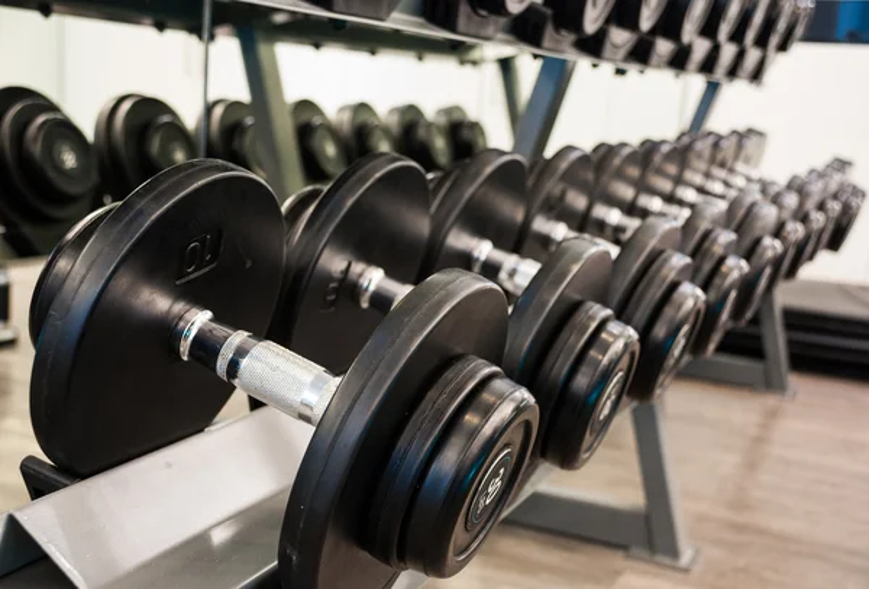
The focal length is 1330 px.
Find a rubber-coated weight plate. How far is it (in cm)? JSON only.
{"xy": [141, 311], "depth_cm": 92.0}
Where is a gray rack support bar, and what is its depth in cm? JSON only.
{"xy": [623, 520], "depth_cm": 181.0}
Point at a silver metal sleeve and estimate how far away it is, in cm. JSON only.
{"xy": [277, 376], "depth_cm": 93.2}
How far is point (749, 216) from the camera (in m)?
1.814
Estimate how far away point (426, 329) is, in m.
0.834
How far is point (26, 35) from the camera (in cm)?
253.2
